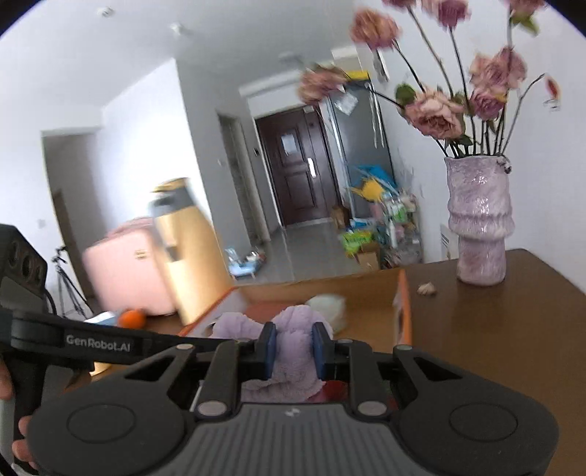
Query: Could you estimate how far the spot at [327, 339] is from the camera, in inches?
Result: 4.5 in from the camera.
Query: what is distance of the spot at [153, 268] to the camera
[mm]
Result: 587 mm, roughly.
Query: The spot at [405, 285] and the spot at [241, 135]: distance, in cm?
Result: I get 421.8 cm.
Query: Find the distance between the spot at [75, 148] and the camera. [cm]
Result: 284.6 cm or so.
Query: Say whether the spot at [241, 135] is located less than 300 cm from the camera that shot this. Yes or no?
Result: no
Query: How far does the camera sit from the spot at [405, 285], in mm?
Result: Looks like 378 mm.
